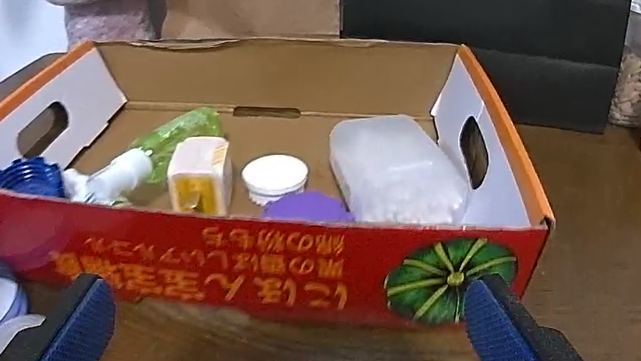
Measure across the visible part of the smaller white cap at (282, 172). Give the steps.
Real size: about 4.2 cm
Endpoints: (246, 187), (306, 163)
Size in the image = sqrt((306 - 246)^2 + (187 - 163)^2) = 65 px
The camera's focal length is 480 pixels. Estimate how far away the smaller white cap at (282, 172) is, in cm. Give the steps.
Depth = focal length * real size / size in the image = 480 * 4.2 / 65 = 31.0 cm
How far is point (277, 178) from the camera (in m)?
0.300
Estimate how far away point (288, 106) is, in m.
0.410
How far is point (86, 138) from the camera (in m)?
0.366
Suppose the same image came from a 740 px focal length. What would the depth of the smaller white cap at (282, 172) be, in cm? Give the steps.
Depth = focal length * real size / size in the image = 740 * 4.2 / 65 = 47.8 cm
